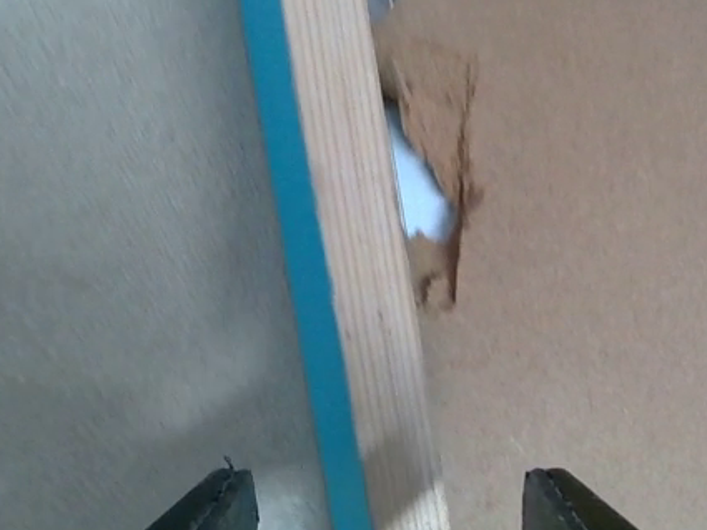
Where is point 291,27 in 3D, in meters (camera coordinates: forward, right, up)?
(0.093, -0.009, 0.034)

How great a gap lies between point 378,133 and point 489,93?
0.046 m

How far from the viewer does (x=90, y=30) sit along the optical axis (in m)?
0.104

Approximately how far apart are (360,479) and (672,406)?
0.097m

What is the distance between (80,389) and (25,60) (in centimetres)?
5.1

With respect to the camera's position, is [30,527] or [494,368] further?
[494,368]

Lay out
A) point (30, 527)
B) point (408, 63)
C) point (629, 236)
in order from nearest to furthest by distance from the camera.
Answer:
point (30, 527), point (408, 63), point (629, 236)

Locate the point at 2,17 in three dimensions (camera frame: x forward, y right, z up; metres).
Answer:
(0.100, -0.053, 0.037)

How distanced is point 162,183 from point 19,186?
21mm

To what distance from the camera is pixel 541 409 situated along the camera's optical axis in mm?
139

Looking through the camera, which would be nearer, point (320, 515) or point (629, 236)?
point (320, 515)

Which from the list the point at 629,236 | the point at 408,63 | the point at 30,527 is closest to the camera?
the point at 30,527

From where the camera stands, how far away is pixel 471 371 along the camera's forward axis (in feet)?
0.433

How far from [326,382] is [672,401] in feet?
0.322

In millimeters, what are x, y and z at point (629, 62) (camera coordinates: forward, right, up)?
(151, 65, 48)

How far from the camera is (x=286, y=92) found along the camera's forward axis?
0.098m

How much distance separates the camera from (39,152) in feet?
0.332

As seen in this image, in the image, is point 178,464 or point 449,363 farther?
point 449,363

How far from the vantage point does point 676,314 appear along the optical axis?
156 millimetres

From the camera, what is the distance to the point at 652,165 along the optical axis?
153mm

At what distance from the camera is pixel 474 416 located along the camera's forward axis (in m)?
0.132

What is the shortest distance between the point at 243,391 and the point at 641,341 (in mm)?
95

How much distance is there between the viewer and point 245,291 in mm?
114
